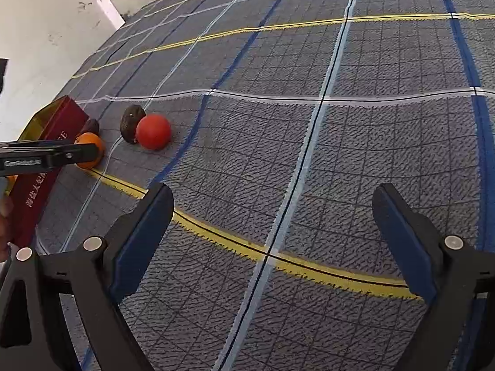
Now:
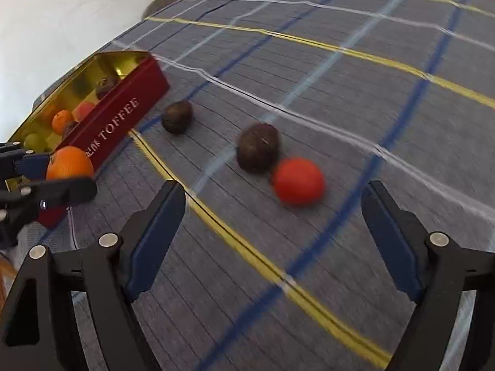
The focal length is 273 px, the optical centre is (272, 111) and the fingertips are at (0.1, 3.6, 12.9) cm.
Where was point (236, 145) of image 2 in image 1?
[120, 128]
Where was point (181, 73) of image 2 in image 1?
[95, 105]
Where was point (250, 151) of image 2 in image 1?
[125, 127]
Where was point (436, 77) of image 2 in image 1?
[266, 26]
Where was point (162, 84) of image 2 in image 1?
[83, 116]
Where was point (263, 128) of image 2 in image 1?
[132, 107]
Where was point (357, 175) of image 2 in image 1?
[196, 114]
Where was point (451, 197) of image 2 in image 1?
[269, 101]
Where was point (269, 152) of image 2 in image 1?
[137, 122]
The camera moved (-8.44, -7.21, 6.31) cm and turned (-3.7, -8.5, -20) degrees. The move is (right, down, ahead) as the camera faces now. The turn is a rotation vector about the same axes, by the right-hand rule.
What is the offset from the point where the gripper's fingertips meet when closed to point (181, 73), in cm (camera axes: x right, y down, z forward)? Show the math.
Match in image 1: (95, 105)
Lens distortion: too large to triangulate
Estimated depth: about 34.2 cm
Right of the camera: about -11.9 cm
Down from the camera: about -4.9 cm
Offset = (right, down, depth) - fingertips = (-11.9, -4.9, 34.2) - (0.1, 3.6, 12.9) = (-12.0, -8.5, 21.3) cm
Between the fingers? no
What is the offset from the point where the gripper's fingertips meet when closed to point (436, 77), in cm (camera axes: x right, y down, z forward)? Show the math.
Match in image 1: (266, 26)
Lens distortion: too large to triangulate
Estimated depth: about 23.0 cm
Right of the camera: about 16.0 cm
Down from the camera: about -3.3 cm
Offset = (right, down, depth) - fingertips = (16.0, -3.3, 23.0) - (0.1, 3.6, 12.9) = (15.9, -6.9, 10.1) cm
Between the fingers? no
